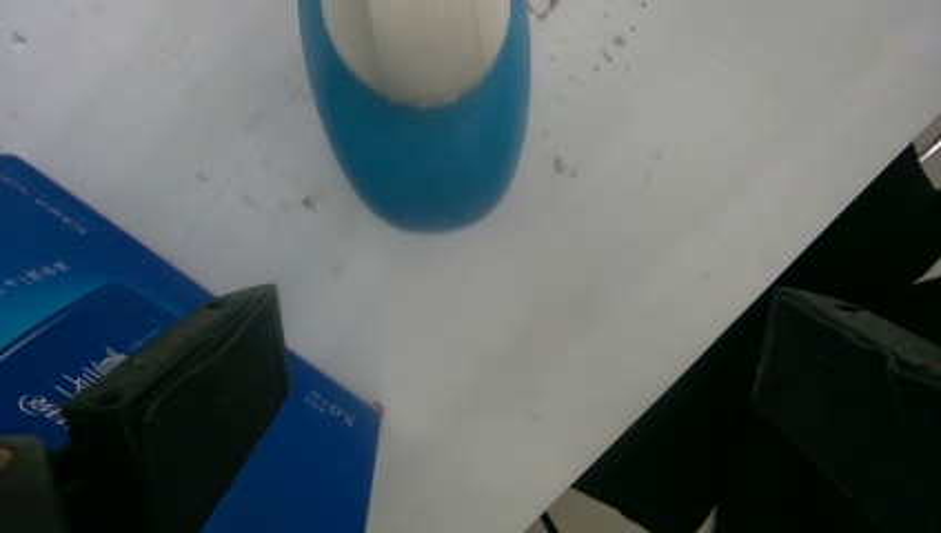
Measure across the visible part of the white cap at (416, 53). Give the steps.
Real size ≈ 2.8 cm
Endpoints: (340, 53), (496, 53)
Size in the image = 496 − 340 = 156 px
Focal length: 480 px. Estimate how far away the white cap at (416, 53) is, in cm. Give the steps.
Distance = focal length × real size / size in the image = 480 × 2.8 / 156 = 8.6 cm
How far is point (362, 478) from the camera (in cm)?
24.1
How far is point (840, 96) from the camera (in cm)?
28.9
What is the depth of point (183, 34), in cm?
24.3
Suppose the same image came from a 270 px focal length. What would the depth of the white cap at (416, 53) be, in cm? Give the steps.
Distance = focal length × real size / size in the image = 270 × 2.8 / 156 = 4.8 cm
